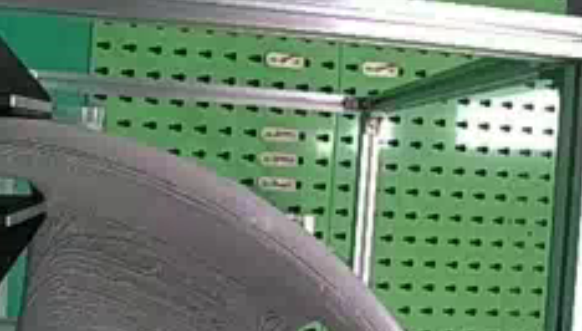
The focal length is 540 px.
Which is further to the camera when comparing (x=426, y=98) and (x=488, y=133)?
(x=488, y=133)

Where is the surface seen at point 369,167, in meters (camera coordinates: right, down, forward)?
(0.095, 0.003, 0.663)

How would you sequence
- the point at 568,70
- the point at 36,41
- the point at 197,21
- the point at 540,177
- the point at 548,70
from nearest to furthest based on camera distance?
the point at 197,21 < the point at 568,70 < the point at 548,70 < the point at 36,41 < the point at 540,177

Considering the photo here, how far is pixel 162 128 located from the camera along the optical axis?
105.5 cm

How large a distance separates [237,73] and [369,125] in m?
0.492

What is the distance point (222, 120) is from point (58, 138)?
95.4cm

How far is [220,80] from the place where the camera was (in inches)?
42.27

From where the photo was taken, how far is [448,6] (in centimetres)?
26.3

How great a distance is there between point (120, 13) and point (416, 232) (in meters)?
0.998

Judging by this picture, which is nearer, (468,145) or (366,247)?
(366,247)

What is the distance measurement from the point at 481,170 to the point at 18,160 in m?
1.147

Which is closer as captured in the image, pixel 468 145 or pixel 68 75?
pixel 68 75

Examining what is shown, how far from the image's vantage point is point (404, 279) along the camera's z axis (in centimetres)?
114.7

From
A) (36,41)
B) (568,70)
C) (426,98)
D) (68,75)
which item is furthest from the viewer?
(36,41)

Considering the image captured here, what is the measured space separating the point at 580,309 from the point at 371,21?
178 mm

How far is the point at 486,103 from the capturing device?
1.174m

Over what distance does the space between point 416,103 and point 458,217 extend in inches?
28.10

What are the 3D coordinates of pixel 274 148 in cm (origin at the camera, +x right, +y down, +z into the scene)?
(-3.4, -3.6, 109.5)

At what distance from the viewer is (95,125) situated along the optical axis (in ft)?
3.270

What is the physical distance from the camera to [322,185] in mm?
1114

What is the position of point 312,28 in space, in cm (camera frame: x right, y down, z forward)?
(1.0, -6.4, 25.2)

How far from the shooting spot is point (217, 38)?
1071 millimetres

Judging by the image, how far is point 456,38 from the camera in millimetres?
265
